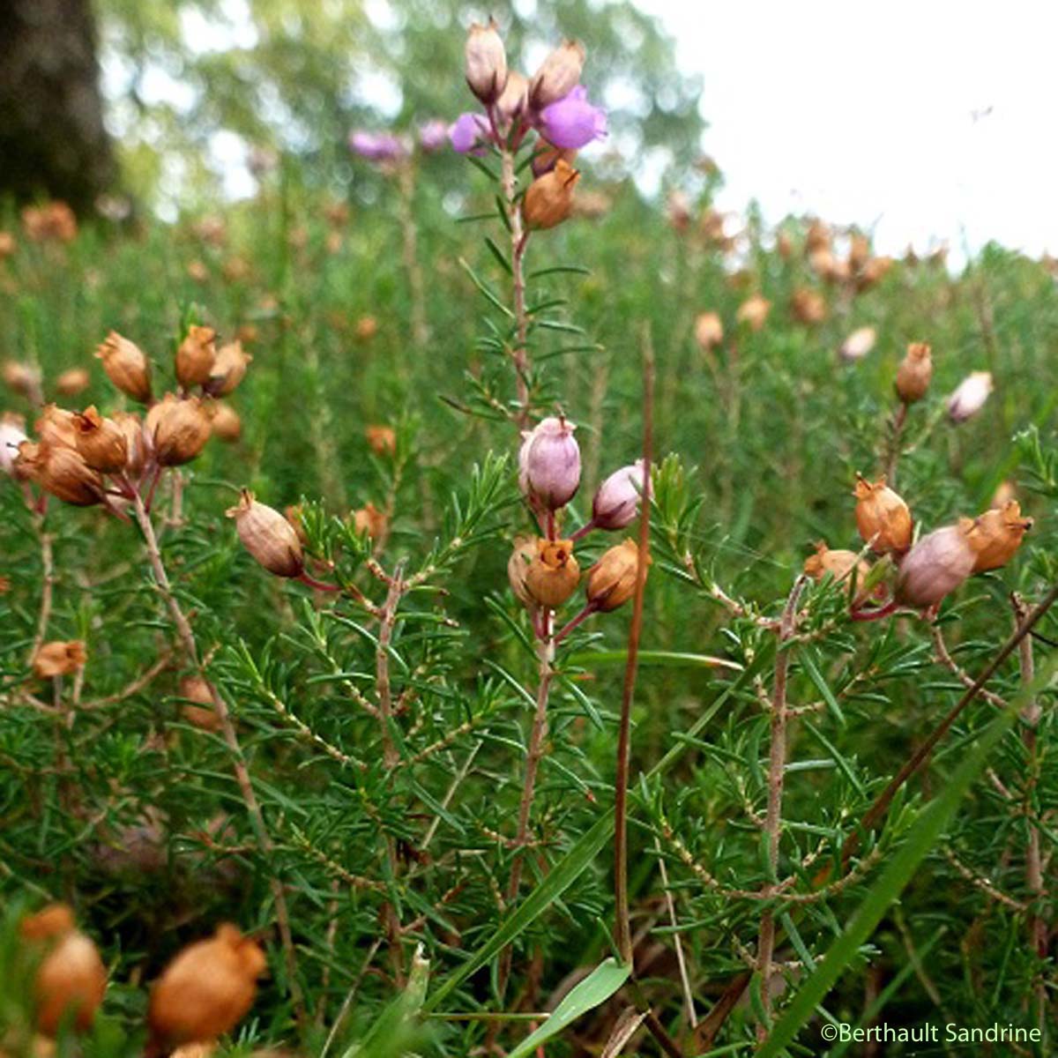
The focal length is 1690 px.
Q: How long would a straight line from the woody stem at x=231, y=742 to the pink flower bud at x=550, y=464 be in centimeters? Roughly is fine.
A: Looks like 3 cm.
Q: Given 20 cm, is the purple flower at x=572, y=121 nearer the camera than that?
A: Yes
Q: What depth would a depth sensor at the camera report for the pink flower bud at x=550, y=464 in centimeters? Roughly is fine.
A: I'd say 11 cm.
Q: closer to camera: the spot at pixel x=994, y=844 or the dried brown seed capsule at x=64, y=972?
A: The dried brown seed capsule at x=64, y=972, I think.
